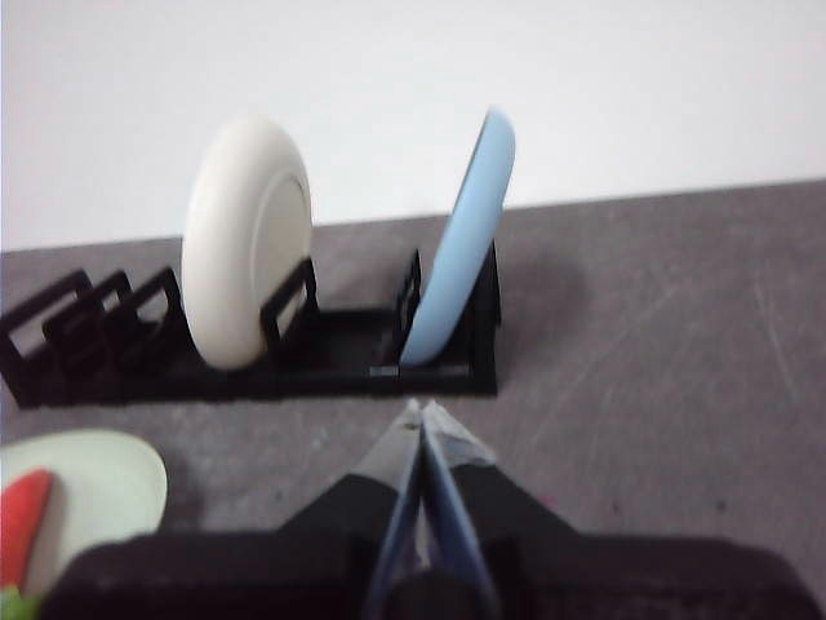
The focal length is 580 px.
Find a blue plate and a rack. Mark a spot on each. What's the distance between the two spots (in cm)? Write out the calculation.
Blue plate: at (463, 240), depth ≈ 33.9 cm
Rack: at (323, 349), depth ≈ 50.6 cm
Gap across the image ≈ 13.4 cm
Depth gap = 50.6 − 33.9 = 16.7 cm
Distance = √(gap across the image² + depth gap²) = √(13.4² + 16.7²) = 21.4 cm
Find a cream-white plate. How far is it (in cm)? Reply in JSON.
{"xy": [245, 258], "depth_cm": 38.8}
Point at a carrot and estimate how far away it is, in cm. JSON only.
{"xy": [22, 514], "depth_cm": 34.5}
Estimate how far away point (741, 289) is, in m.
0.51
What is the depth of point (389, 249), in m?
0.71
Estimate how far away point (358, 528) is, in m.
0.08
